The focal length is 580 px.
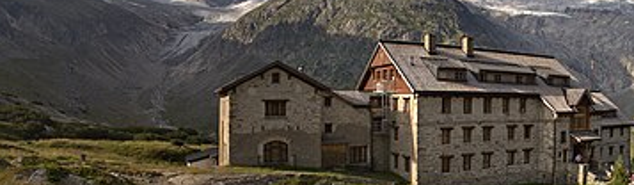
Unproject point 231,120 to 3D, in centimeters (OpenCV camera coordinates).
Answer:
(-685, 226, 4913)

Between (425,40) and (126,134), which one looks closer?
(425,40)

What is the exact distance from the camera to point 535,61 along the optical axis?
210ft

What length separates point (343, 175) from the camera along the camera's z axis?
47.5 meters

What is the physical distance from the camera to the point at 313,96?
5127 centimetres

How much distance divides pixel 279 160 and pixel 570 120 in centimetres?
3163

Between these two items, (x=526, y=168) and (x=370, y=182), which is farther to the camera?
(x=526, y=168)

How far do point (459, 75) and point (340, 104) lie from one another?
1173 cm

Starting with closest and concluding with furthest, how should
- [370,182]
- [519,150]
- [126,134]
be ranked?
[370,182], [519,150], [126,134]

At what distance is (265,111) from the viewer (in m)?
50.2

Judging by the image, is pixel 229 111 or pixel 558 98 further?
pixel 558 98

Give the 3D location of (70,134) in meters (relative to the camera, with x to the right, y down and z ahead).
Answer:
(-29.01, 4.93, 73.82)

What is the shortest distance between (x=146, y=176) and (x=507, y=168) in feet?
108

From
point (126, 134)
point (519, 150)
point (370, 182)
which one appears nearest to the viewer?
point (370, 182)

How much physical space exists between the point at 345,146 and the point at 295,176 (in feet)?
32.7

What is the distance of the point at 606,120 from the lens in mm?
65669

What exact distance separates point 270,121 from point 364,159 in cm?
1004

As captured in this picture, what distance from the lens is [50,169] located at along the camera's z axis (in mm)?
30973

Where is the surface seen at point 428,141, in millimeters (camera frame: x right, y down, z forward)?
(9962, 4351, 50294)

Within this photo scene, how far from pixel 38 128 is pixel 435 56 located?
4581 cm

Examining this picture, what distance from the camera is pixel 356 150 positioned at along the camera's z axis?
2116 inches

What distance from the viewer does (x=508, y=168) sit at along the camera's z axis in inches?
2167

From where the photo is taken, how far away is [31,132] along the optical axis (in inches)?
2668
